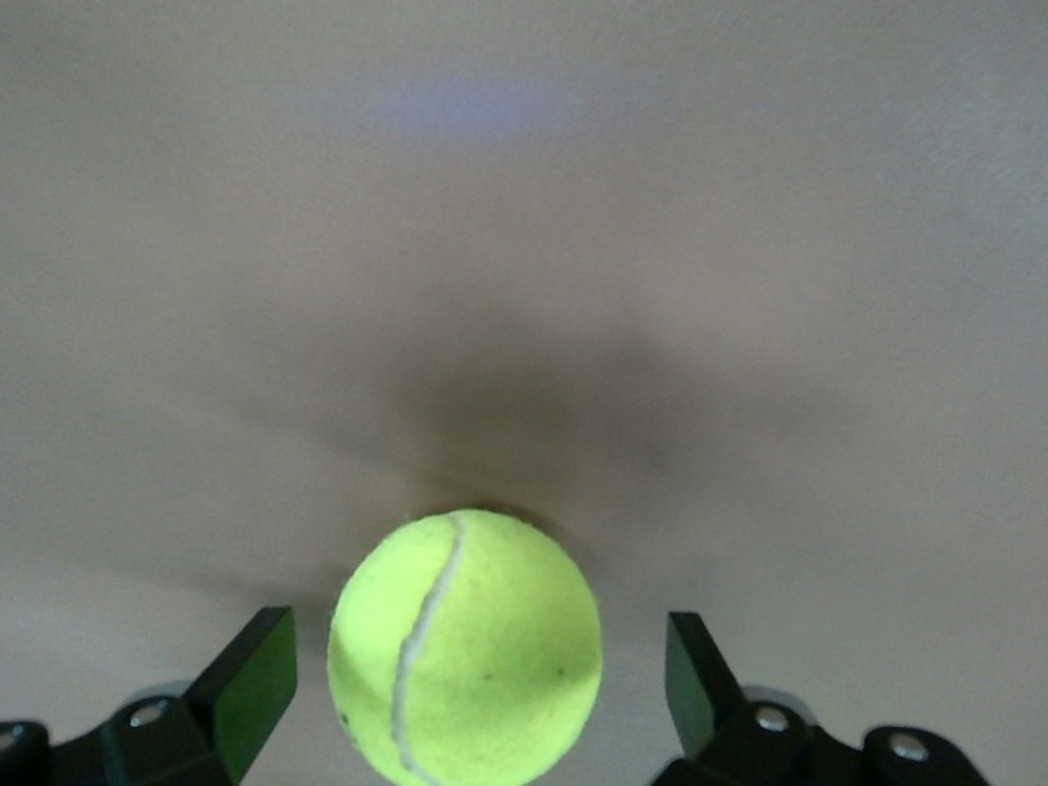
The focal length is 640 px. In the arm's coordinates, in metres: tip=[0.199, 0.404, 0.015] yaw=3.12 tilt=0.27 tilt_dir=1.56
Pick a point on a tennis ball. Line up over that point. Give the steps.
Tennis ball: pixel (467, 647)
Spot straight below the gripper: (486, 626)
Error right in the picture: about -0.003 m
Error up in the picture: about 0.009 m (measured parallel to the ground, though from here the point appears below the landing spot)
Picture right, in the arm's axes = (cos(yaw), sin(yaw)) = (cos(3.12), sin(3.12)) = (-1.000, 0.022)
Picture up, in the arm's axes = (-sin(yaw), cos(yaw)) = (-0.022, -1.000)
Move = error right * picture right + error up * picture up = -0.003 * (-1.000, 0.022) + 0.009 * (-0.022, -1.000) = (0.003, -0.009) m
New position = tip + move = (0.199, 0.404) + (0.003, -0.009) = (0.202, 0.395) m
Length of the move = sqrt(0.003^2 + (-0.009)^2) = 0.009 m
Lined up to begin with (within 0.02 m)? 0.009 < 0.02, so yes
